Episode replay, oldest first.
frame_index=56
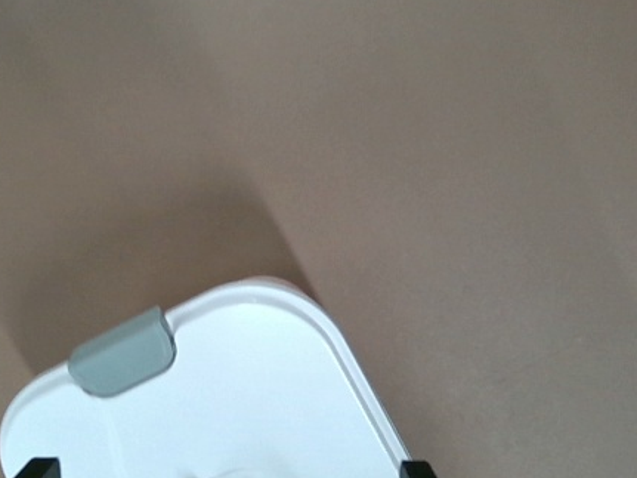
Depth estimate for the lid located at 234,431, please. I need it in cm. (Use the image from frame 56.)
33.0 cm

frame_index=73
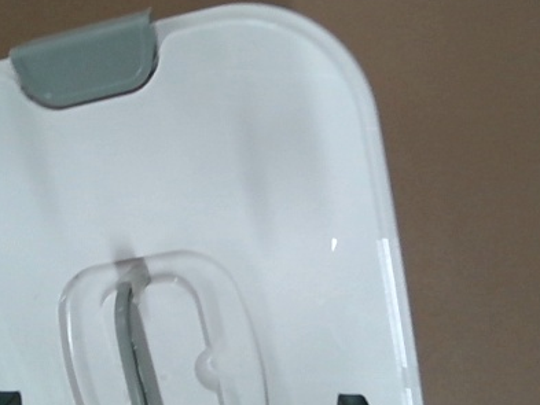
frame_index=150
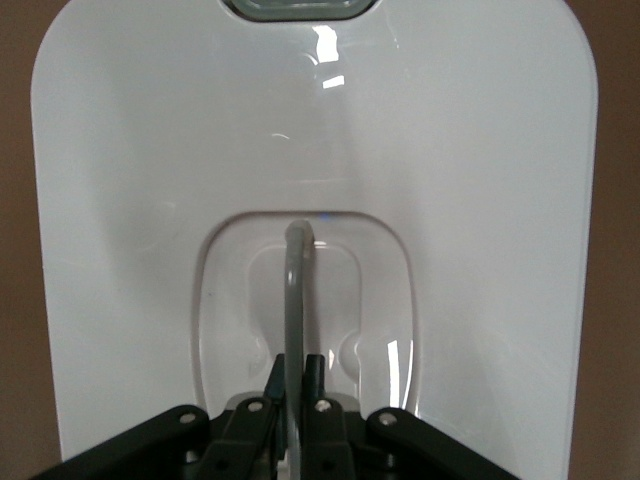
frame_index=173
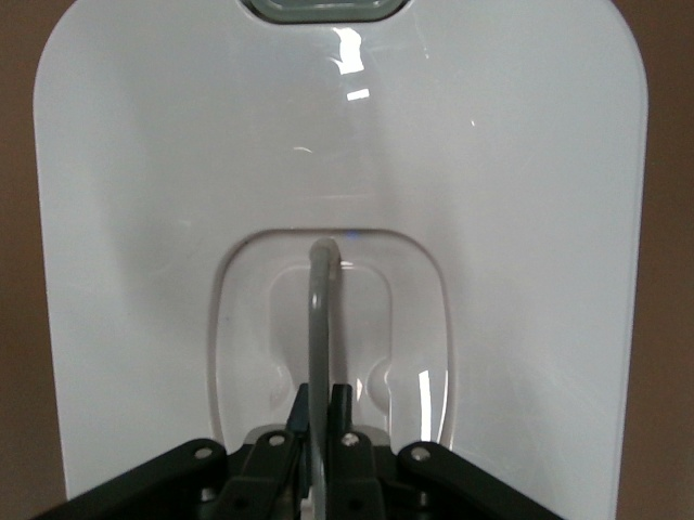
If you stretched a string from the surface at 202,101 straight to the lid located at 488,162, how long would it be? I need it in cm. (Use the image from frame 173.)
10.5 cm

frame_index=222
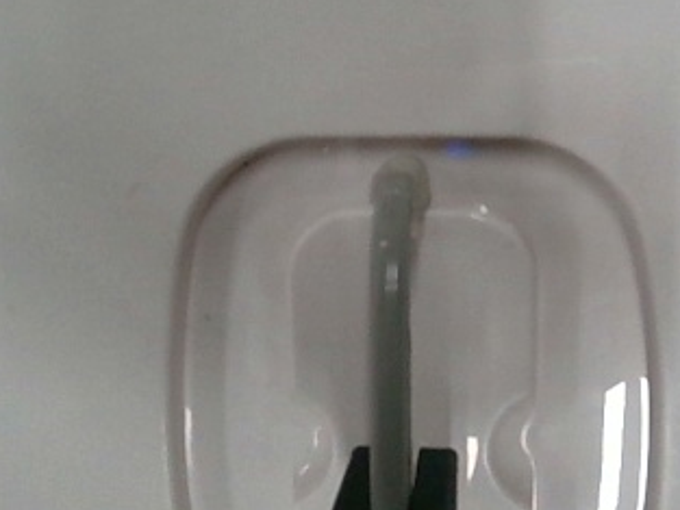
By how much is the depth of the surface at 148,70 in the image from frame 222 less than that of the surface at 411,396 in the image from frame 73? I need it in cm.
8.5 cm

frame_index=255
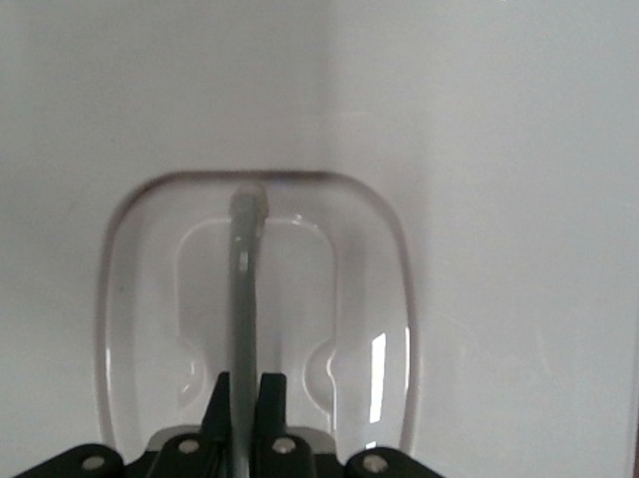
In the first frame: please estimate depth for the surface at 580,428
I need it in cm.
49.9 cm

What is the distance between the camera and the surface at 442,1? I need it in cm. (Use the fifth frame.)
15.0 cm

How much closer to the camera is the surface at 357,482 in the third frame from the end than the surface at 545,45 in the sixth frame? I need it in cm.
5.2 cm

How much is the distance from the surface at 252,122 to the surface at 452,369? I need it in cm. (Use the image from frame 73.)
28.0 cm

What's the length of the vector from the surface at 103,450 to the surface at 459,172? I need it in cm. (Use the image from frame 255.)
11.1 cm

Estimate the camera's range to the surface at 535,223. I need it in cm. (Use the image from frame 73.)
39.1 cm

